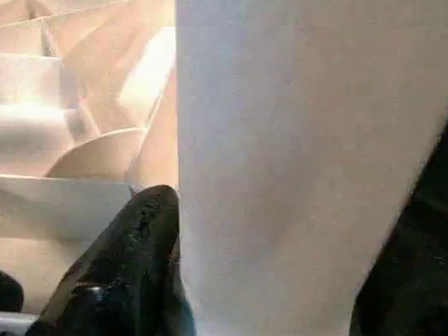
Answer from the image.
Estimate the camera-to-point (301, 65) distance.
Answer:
about 4.7 cm
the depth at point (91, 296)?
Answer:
about 6.0 cm
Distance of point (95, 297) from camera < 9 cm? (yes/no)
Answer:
yes
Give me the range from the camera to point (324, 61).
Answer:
about 4.6 cm
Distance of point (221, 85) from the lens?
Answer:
about 4.9 cm
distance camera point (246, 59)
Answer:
about 4.7 cm
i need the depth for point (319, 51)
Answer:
about 4.6 cm
